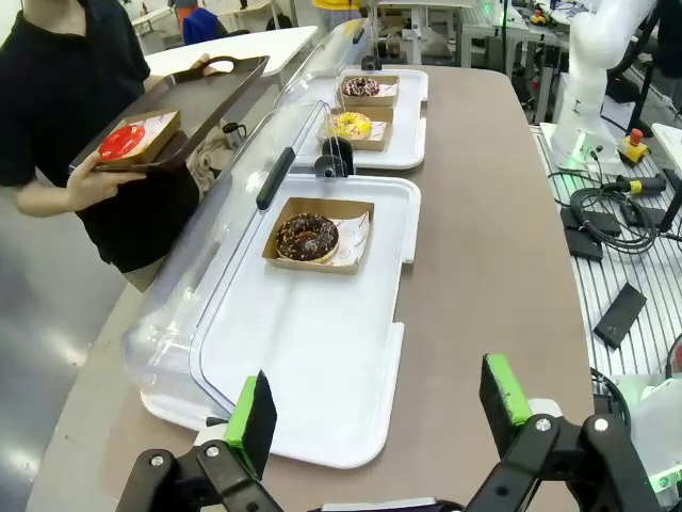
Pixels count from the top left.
Any idea how wide the cardboard box at column 333, row 208 is, in centimeters? Roughly is fine.
15
